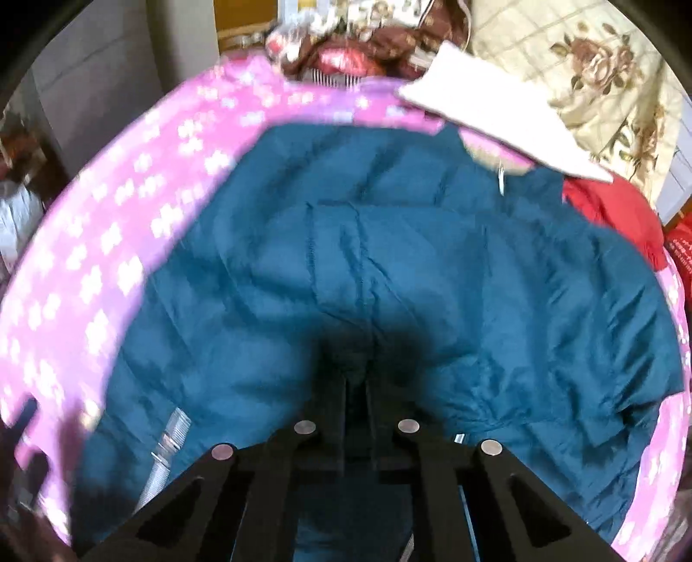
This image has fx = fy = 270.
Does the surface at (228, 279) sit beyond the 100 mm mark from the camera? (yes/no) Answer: Yes
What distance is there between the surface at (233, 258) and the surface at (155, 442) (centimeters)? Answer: About 14.8 cm
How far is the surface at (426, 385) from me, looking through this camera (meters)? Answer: About 0.158 m
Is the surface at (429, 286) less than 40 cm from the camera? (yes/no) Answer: Yes
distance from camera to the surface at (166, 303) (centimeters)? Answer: About 16.2 cm
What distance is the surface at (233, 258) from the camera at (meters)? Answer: About 0.179 m
